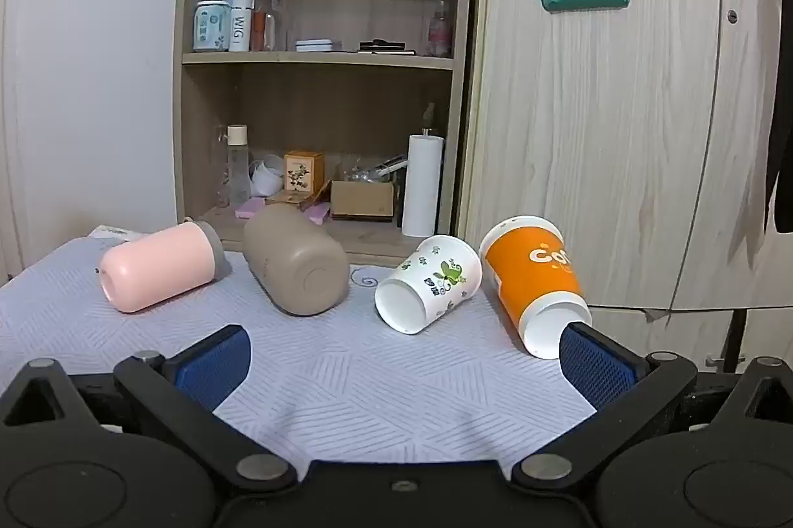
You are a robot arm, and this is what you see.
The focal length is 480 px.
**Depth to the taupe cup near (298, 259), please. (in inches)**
Its depth is about 15.1 in.

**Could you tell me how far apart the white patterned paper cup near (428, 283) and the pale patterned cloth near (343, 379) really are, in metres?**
About 0.105 m, straight-line.

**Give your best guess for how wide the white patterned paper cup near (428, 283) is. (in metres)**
It's about 0.058 m across.

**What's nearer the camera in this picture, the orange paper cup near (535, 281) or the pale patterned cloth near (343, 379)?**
The pale patterned cloth, by the look of it.

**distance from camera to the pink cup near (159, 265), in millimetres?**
I'd say 379 mm.

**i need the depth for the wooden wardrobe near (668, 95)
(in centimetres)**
I'd estimate 62.6 cm.

